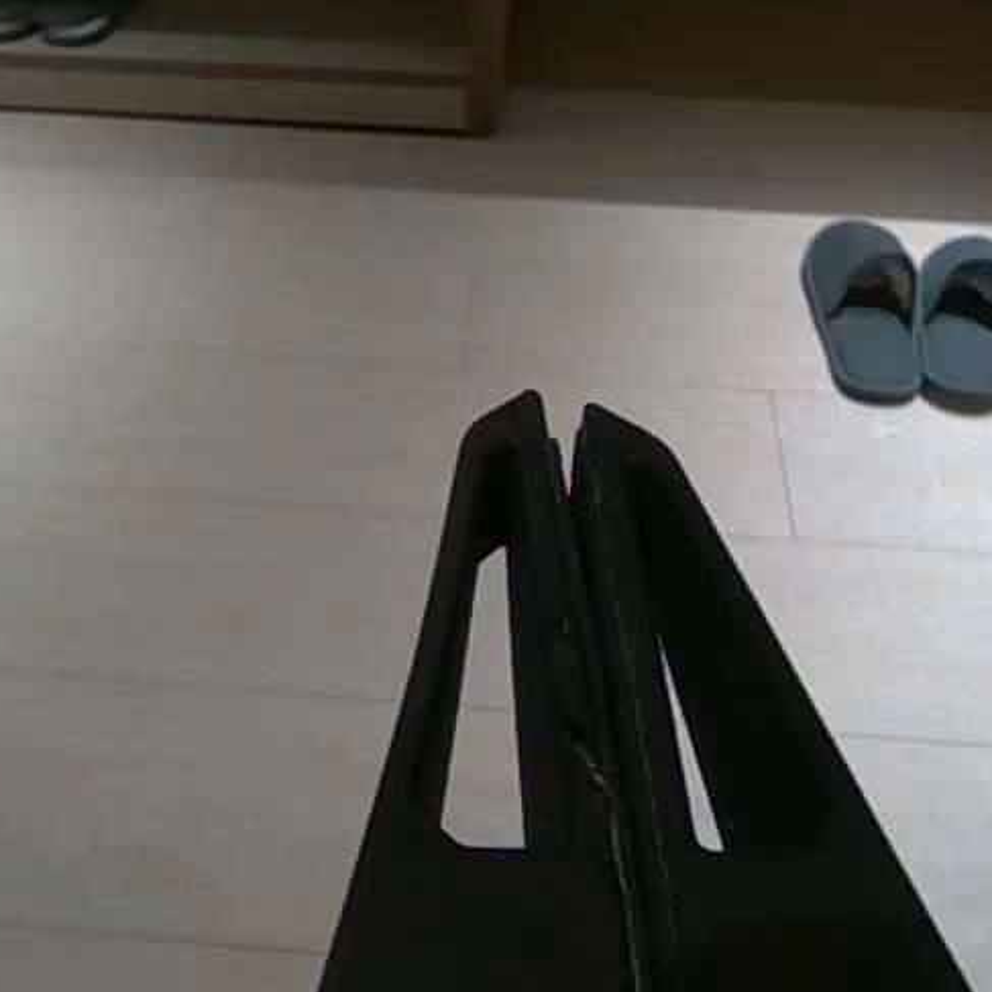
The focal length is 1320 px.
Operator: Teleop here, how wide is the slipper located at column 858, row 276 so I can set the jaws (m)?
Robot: A gripper closing on the slipper located at column 858, row 276 needs an opening of about 0.096 m.
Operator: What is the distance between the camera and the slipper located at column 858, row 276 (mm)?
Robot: Along the camera's viewing axis, the slipper located at column 858, row 276 is 1280 mm out.
